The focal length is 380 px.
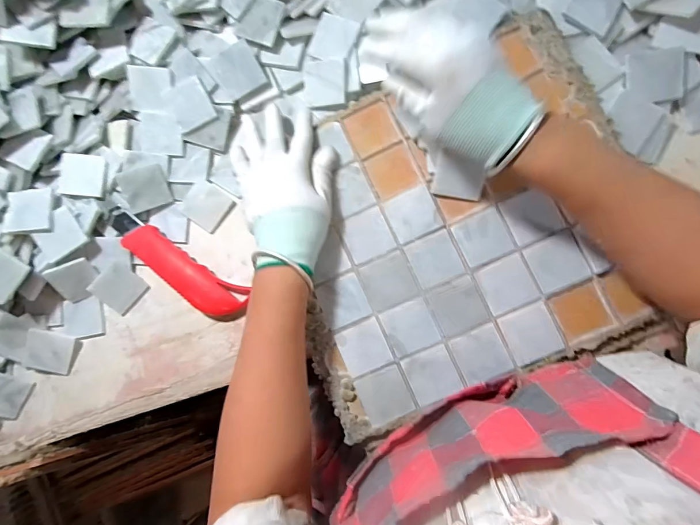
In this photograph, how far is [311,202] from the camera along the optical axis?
1.204 feet

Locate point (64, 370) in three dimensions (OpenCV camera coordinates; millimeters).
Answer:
(-340, 128, 456)

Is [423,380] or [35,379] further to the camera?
[35,379]

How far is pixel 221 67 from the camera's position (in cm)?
42.9

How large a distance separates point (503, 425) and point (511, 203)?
223mm

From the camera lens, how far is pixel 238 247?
1.488 feet

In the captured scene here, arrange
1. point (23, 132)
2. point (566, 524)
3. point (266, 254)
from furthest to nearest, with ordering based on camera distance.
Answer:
1. point (23, 132)
2. point (266, 254)
3. point (566, 524)

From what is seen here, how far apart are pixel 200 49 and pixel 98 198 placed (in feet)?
0.685

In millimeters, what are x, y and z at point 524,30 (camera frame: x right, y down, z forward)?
(177, -236, 390)

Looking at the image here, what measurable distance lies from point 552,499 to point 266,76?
0.465 meters

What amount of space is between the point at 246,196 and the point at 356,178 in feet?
0.376

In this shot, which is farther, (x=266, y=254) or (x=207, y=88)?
(x=207, y=88)

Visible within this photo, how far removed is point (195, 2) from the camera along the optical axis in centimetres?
42.5

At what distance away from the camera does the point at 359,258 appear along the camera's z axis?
399 mm

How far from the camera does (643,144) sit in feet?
1.273

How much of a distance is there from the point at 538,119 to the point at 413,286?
0.184 m

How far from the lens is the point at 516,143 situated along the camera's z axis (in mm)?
277

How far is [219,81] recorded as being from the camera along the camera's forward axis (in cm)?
44.0

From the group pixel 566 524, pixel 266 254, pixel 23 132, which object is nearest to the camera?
pixel 566 524

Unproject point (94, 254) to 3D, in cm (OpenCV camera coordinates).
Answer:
(-29.8, -0.9, 44.8)

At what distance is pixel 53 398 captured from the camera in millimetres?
457

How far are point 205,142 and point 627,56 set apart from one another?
1.510 ft

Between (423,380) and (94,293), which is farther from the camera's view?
(94,293)
